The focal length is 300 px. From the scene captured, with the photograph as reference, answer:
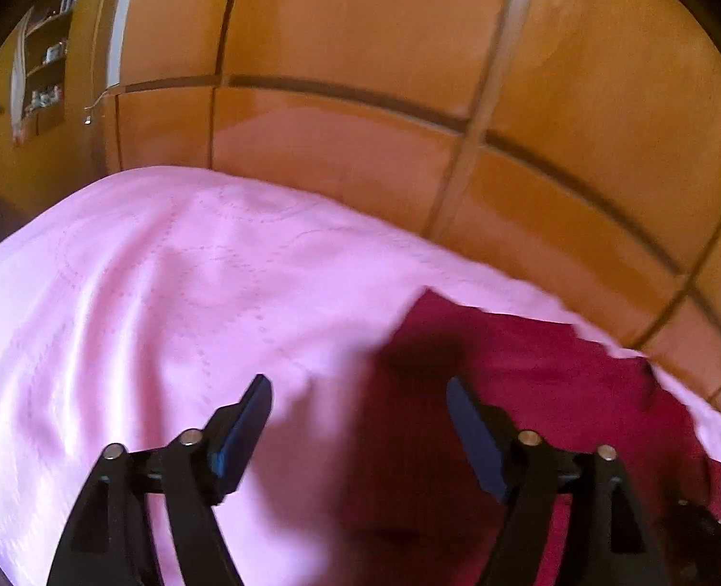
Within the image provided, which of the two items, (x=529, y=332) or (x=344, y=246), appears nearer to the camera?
(x=529, y=332)

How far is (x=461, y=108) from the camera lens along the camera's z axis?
0.915ft

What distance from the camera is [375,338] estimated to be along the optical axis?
202mm

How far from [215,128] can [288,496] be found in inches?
20.07

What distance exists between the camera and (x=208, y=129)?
397 mm

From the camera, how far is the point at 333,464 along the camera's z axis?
0.441 ft

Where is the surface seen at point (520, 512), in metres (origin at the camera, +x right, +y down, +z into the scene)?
(0.036, 0.049, 0.045)

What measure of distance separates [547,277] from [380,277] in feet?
0.871

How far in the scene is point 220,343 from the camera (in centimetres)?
17.0

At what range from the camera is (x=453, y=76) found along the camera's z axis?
25.8cm

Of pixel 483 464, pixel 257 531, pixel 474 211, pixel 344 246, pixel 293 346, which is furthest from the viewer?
pixel 474 211

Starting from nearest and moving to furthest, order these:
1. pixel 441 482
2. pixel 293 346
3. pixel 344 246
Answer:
pixel 441 482 < pixel 293 346 < pixel 344 246

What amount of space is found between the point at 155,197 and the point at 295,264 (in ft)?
0.690

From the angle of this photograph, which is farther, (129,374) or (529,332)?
(529,332)

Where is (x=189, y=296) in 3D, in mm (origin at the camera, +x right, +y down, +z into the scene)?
(-125, 1, 190)

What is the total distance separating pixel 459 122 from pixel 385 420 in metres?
0.322

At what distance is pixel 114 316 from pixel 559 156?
0.461 m

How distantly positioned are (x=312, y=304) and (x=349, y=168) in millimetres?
243

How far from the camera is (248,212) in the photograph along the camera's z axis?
0.923 feet

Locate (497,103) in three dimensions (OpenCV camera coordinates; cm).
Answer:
(15.8, -21.8, 25.9)

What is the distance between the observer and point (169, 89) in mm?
362

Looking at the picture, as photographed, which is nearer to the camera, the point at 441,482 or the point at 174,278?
the point at 441,482

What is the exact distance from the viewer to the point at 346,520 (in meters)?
0.114
